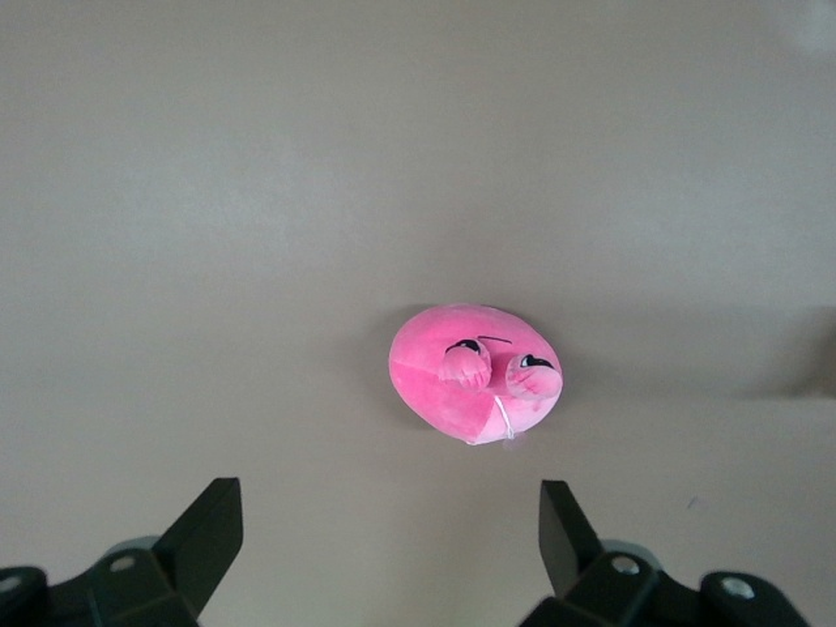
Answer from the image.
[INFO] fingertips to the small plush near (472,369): 296 mm
